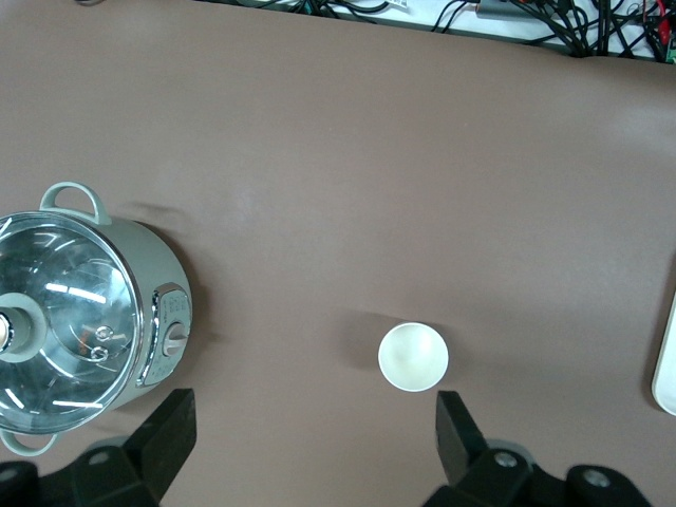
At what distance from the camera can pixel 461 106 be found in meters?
0.532

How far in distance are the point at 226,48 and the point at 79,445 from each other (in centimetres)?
59.7

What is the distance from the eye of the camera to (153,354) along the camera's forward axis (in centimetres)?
45.1

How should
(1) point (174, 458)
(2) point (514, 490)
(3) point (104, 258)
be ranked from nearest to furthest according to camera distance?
(2) point (514, 490) < (1) point (174, 458) < (3) point (104, 258)

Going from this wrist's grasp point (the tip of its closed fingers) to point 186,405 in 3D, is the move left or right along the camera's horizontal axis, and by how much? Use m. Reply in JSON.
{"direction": "left", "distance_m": 0.045}

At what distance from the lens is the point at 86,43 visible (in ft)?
1.884

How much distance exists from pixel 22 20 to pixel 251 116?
364mm

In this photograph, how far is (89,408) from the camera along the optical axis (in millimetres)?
443

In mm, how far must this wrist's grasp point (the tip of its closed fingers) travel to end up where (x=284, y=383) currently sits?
409

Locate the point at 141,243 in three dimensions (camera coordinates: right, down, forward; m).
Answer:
(-0.238, -0.017, 0.484)

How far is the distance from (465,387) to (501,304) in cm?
11.7

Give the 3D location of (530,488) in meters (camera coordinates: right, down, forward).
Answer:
(0.045, 0.055, 0.097)

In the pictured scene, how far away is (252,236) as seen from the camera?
556 millimetres

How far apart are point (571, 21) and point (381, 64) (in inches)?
9.76

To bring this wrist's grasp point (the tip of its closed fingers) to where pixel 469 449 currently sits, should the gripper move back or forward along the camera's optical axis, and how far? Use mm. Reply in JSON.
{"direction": "back", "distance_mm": 50}

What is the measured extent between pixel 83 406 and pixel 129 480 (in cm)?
44.5

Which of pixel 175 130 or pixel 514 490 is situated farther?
pixel 175 130

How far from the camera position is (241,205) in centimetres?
55.7

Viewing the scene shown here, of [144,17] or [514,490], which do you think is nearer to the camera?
[514,490]

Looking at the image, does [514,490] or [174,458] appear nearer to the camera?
[514,490]

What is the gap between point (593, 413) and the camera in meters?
0.520

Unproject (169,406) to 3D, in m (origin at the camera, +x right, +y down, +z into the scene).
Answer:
(-0.057, 0.049, 0.136)

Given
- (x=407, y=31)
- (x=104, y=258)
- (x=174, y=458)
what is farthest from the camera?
(x=407, y=31)

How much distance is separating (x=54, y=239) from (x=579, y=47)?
66.9 cm

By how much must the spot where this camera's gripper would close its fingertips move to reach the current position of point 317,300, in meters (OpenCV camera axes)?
(-0.022, -0.005, 0.385)

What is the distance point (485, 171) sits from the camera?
530 mm

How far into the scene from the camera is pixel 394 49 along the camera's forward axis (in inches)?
21.22
